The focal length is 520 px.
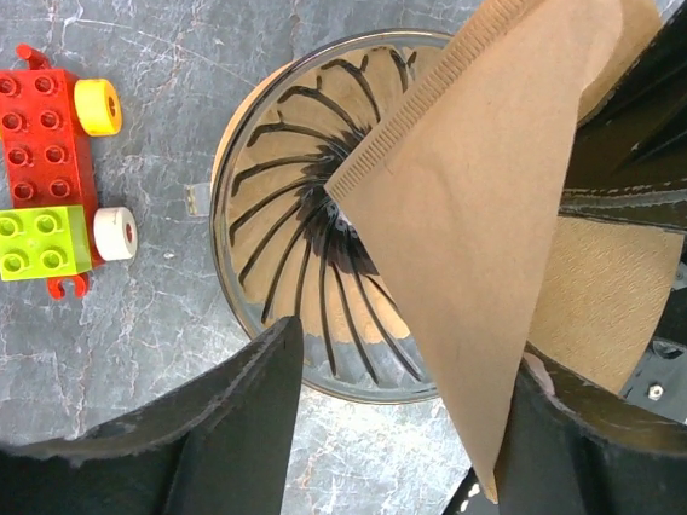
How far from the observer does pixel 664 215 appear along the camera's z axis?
0.10 meters

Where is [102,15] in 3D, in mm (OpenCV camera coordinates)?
(-123, -125, 282)

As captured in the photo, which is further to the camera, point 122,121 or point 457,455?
point 457,455

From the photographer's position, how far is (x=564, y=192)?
0.12 meters

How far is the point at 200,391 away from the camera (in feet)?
0.31

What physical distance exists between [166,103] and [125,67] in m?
0.03

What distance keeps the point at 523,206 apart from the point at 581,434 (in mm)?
50

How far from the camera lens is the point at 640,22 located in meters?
0.11

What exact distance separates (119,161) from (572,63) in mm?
255

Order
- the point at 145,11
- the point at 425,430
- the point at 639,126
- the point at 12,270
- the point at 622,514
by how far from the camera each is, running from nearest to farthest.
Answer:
the point at 622,514 → the point at 639,126 → the point at 12,270 → the point at 145,11 → the point at 425,430

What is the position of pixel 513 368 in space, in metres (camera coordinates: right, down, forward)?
(0.035, 0.023, 0.103)

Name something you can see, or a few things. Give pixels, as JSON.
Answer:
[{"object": "coffee filter", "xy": [467, 212]}, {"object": "dripper", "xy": [275, 212]}]

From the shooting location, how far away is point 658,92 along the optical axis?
11.2 centimetres

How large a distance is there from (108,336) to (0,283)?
0.197ft

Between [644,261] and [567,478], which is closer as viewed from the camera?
[567,478]

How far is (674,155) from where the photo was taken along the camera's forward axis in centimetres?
9.9

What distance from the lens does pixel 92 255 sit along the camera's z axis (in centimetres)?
27.3

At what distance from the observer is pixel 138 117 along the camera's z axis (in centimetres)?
28.9
